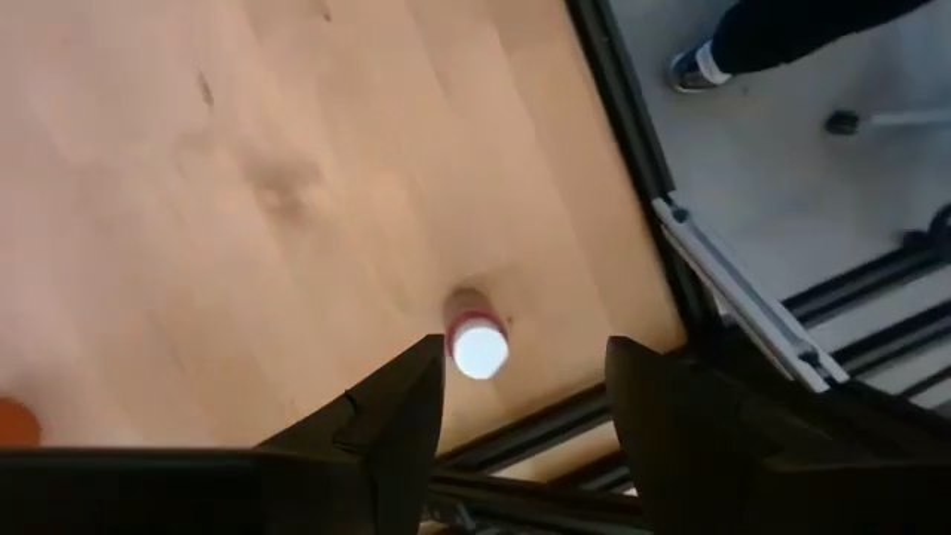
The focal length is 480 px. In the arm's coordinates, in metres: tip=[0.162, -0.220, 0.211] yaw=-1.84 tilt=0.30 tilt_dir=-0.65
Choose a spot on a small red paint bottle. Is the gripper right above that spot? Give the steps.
Small red paint bottle: at (479, 349)
Spot straight below the gripper: (459, 277)
Gap right in the image ≈ 0.002 m
Gap up in the image ≈ -0.027 m
Image right, in the arm's axes = (cos(yaw), sin(yaw)) = (cos(-1.84), sin(-1.84)) = (-0.266, -0.964)
Image up, in the arm's axes = (-sin(yaw), cos(yaw)) = (0.964, -0.266)
Move = gap right × image right + gap up × image up = 0.002 × (-0.266, -0.964) + (-0.027) × (0.964, -0.266) = (-0.027, 0.005) m
New position = tip + move = (0.162, -0.220) + (-0.027, 0.005) = (0.135, -0.215) m
Distance to move = √((-0.027)² + 0.005²) = 0.027 m
Lined up (within 0.02 m)? 0.027 ≥ 0.02, so no
